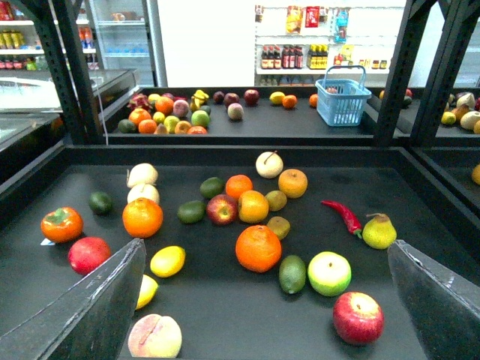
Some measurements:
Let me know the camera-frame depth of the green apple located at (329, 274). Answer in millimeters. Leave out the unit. 580
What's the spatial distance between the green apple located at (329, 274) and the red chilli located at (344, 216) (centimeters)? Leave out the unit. 24.5
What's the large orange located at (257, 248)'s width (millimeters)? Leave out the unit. 99
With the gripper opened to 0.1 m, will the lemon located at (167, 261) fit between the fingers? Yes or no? Yes
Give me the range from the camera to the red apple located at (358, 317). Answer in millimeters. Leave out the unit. 486
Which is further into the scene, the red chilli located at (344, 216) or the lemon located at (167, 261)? red chilli
